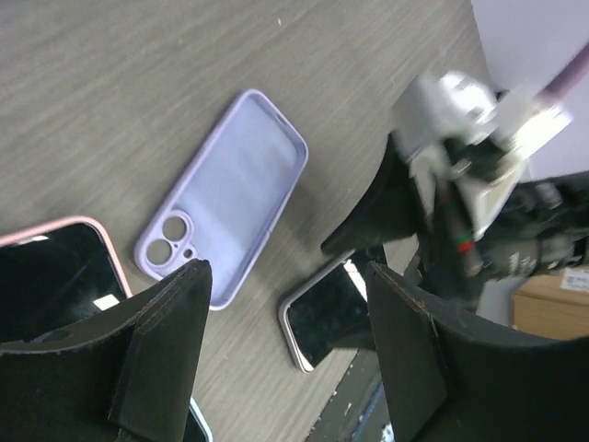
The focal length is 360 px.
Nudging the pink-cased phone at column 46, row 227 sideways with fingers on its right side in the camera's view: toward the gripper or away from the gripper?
away from the gripper
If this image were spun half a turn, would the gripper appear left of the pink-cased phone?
yes
